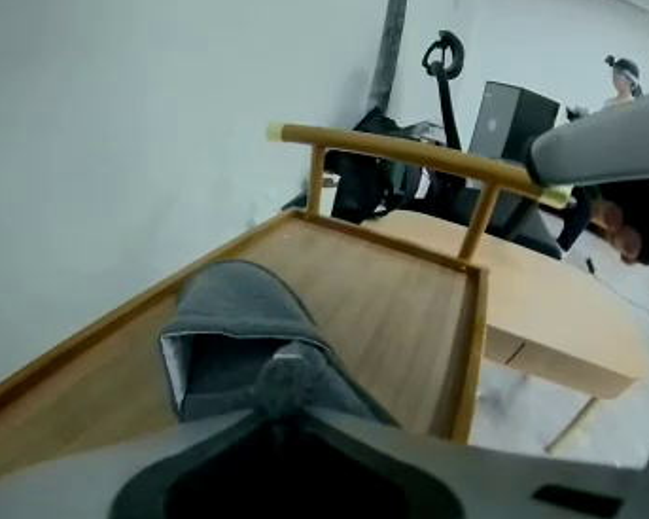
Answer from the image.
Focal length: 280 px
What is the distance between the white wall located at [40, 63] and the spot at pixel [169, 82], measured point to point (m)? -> 0.186 m
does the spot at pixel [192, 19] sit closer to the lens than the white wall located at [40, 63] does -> no
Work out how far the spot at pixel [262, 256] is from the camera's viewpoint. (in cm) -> 34.9 cm
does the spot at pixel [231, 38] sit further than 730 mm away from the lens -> no
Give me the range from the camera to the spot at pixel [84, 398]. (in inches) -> 6.2 in
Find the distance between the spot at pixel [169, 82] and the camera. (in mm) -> 338 mm
